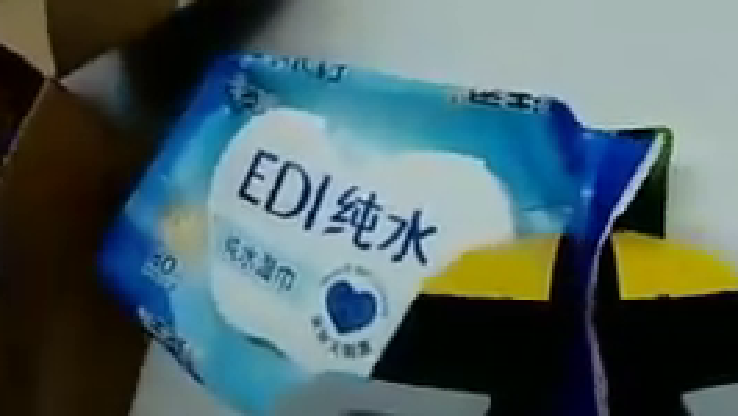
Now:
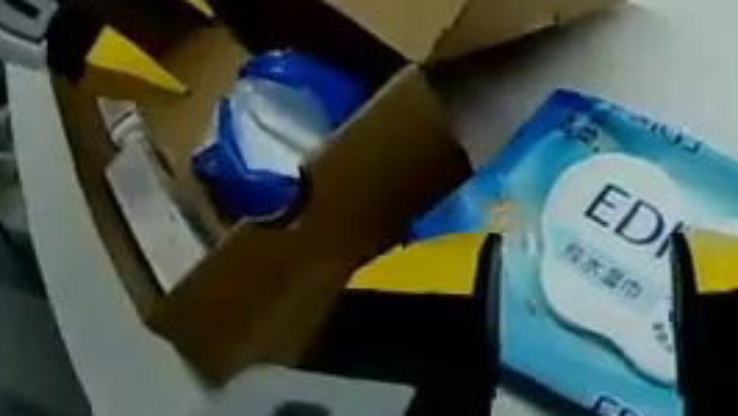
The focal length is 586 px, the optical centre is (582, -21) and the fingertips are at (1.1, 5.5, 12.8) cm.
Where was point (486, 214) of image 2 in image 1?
[160, 224]
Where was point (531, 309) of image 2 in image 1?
[211, 321]
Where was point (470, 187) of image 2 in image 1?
[137, 197]
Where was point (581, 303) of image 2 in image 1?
[244, 305]
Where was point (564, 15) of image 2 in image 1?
out of view
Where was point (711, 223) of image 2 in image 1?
[373, 166]
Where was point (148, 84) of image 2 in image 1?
out of view
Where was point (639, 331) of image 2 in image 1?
[300, 330]
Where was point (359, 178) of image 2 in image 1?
[44, 215]
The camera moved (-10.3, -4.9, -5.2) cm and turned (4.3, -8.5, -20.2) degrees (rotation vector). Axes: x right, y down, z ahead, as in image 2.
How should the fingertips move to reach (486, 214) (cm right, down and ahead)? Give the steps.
Match in image 1: (160, 224)
Lens distortion: too large to triangulate
Depth ≈ 21.5 cm
Right of the camera ≈ -3.7 cm
Down from the camera ≈ 9.3 cm
From the fingertips = (right, down, depth) - fingertips = (-3.7, 9.3, 21.5) - (1.1, 5.5, 12.8) = (-4.8, 3.8, 8.7) cm
Between the fingers? no
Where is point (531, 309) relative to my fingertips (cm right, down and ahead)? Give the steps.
Match in image 1: (211, 321)
Lens distortion: too large to triangulate
Depth ≈ 18.8 cm
Right of the camera ≈ -1.8 cm
Down from the camera ≈ 12.0 cm
From the fingertips = (right, down, depth) - fingertips = (-1.8, 12.0, 18.8) - (1.1, 5.5, 12.8) = (-2.9, 6.5, 6.0) cm
Between the fingers? no
